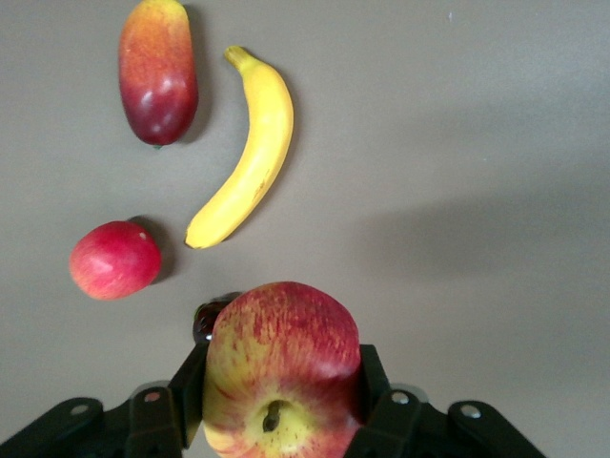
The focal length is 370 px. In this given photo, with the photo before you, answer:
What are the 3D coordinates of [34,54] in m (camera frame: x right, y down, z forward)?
(-0.271, -0.177, 0.364)

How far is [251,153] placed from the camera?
1.039 ft

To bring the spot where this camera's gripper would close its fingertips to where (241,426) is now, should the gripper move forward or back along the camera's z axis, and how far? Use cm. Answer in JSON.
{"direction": "back", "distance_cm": 3.6}

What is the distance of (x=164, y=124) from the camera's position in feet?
1.043

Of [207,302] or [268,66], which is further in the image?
[207,302]

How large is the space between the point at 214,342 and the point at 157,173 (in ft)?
0.930

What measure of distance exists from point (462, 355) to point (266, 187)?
0.258 m

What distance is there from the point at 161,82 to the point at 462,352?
377mm

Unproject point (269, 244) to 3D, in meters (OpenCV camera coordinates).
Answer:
(-0.039, 0.012, 0.376)

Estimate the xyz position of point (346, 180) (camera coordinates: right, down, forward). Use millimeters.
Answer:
(36, -49, 350)

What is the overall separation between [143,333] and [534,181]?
43.3 centimetres

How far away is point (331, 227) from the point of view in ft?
1.189

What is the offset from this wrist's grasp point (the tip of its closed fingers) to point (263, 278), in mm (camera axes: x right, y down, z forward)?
(-36, -15, 221)

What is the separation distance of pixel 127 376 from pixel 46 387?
0.117 meters

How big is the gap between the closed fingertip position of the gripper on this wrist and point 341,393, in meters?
0.042

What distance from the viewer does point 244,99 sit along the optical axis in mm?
347

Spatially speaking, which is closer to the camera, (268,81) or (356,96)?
(268,81)

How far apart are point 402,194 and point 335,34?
0.153 metres

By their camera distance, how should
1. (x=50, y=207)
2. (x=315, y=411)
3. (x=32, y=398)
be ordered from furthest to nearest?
1. (x=32, y=398)
2. (x=50, y=207)
3. (x=315, y=411)

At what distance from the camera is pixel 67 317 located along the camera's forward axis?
1.417 ft

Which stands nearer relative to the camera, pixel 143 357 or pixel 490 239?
pixel 490 239

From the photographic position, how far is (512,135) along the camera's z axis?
320 mm

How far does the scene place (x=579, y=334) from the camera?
1.153 ft

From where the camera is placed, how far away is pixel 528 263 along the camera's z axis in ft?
1.126

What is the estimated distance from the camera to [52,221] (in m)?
0.405

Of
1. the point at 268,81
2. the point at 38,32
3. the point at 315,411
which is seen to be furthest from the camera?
the point at 38,32

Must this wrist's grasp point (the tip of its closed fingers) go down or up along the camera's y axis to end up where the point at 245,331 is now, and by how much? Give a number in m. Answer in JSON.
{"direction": "up", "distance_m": 0.027}
